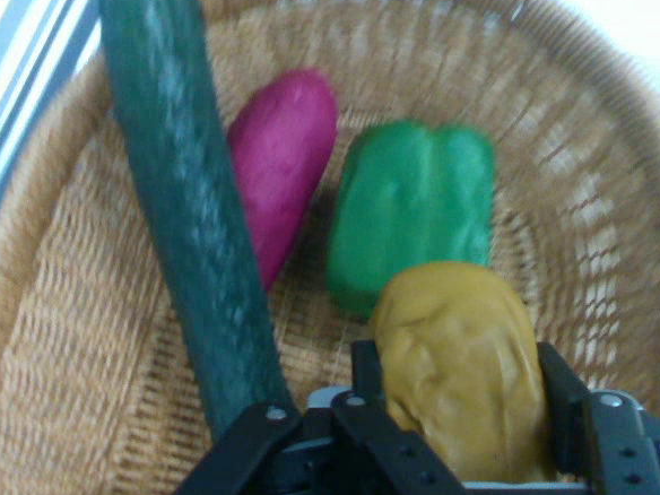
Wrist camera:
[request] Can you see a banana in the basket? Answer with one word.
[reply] No
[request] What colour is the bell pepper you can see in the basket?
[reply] The bell pepper is green.
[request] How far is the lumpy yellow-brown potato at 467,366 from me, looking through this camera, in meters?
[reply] 0.156
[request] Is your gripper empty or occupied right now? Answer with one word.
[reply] Occupied
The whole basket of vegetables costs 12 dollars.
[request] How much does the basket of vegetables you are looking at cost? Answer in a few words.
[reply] 12 dollars
